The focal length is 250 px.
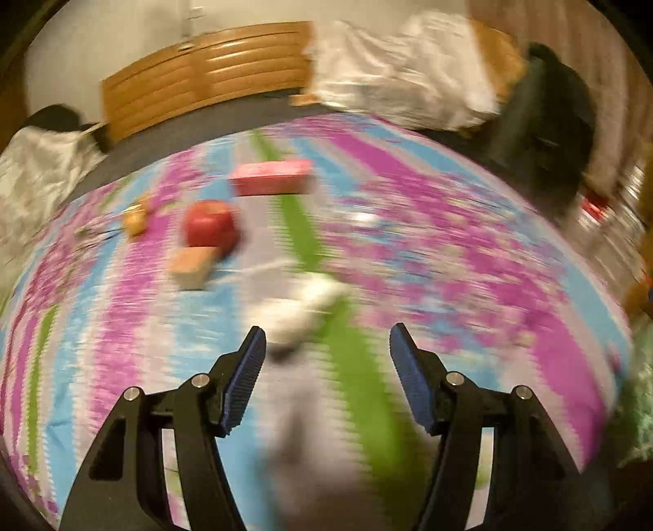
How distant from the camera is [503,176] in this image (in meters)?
1.010

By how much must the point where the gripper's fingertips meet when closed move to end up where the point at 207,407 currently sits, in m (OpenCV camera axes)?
(-0.038, 0.009, -0.067)

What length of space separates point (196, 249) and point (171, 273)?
0.039 metres

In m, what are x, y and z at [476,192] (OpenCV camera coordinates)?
(0.254, -0.132, 0.363)

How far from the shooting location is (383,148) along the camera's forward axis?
0.516 m

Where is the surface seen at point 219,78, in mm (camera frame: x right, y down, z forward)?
(-711, -1234, 1150)

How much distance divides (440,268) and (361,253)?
0.296 ft

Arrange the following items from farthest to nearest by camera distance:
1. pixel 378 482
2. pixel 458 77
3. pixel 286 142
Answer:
pixel 458 77 → pixel 286 142 → pixel 378 482

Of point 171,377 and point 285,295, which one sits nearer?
point 171,377

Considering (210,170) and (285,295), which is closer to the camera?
(285,295)

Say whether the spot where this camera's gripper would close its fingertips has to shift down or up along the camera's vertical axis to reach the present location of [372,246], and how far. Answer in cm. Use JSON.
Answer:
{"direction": "up", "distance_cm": 6.1}

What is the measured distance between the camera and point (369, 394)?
174 mm

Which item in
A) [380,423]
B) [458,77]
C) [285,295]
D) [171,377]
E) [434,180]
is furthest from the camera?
[458,77]

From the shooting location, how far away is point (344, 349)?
0.662 ft

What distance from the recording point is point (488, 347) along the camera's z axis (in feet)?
0.616

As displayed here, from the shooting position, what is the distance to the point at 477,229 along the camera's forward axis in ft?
0.982

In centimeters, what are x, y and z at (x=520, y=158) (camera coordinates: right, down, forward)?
(89.9, -52.4, 83.4)

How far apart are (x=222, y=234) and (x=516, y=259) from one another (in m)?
0.369

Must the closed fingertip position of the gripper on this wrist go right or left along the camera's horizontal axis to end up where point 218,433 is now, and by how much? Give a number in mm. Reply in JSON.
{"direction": "left", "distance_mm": 34}

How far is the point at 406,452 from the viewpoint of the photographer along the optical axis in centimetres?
13.8

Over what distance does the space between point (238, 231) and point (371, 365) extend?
0.224 m

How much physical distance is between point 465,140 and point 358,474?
5.257ft

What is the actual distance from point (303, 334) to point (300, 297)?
0.121 feet

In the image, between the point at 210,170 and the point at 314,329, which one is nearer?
the point at 314,329

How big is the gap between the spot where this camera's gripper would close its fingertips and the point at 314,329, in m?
0.088

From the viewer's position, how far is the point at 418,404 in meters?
0.074

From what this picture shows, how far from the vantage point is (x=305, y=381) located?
0.184m
